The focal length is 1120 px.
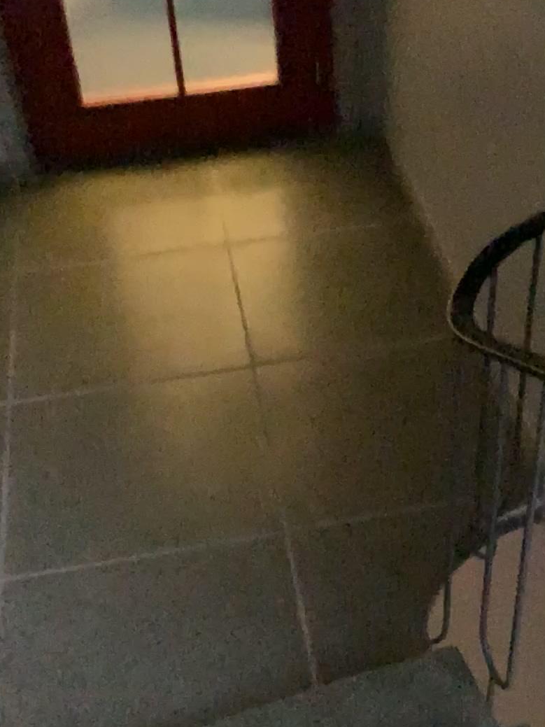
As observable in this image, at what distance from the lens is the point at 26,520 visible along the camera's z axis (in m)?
2.98

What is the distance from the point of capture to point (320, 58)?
4264 millimetres

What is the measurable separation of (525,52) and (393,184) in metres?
1.62

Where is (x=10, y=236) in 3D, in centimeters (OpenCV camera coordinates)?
(-93, -45, 403)

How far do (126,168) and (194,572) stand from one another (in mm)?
2024

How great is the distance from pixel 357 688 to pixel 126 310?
1680 mm

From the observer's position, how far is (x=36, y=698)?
2.56 metres

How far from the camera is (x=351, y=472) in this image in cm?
302

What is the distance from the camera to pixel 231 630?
267cm

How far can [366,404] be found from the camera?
10.6 ft

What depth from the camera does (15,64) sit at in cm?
411

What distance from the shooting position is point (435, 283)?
3.48 metres

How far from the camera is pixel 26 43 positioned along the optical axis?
4070 mm

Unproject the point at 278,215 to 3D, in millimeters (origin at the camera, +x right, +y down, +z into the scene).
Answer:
(21, -528, 4020)

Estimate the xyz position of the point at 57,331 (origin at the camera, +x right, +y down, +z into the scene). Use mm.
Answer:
(-678, -101, 3587)
